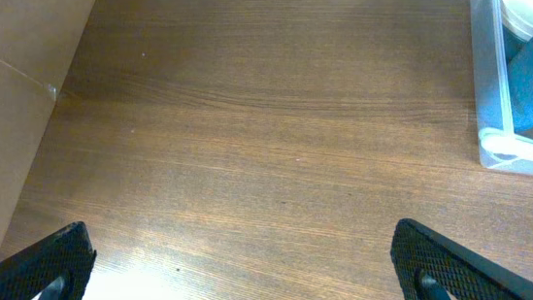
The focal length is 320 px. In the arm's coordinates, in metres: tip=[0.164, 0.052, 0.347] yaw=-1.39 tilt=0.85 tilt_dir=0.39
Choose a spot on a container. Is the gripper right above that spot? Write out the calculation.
Container: at (513, 152)
Where the gripper would land: (306, 247)
Offset right in the picture ≈ 0.219 m
Offset up in the picture ≈ 0.091 m
Picture right, in the arm's axes = (cos(yaw), sin(yaw)) = (cos(-1.39), sin(-1.39)) = (0.180, -0.984)
Picture up, in the arm's axes = (-sin(yaw), cos(yaw)) = (0.984, 0.180)
Move = offset right · picture right + offset up · picture up = 0.219 · (0.180, -0.984) + 0.091 · (0.984, 0.180) = (0.129, -0.199) m
Goal = tip + move = (0.164, 0.052) + (0.129, -0.199) = (0.293, -0.147) m
Length of the move = √(0.129² + (-0.199)²) = 0.237 m
Lined up (within 0.02 m)? 0.237 ≥ 0.02, so no
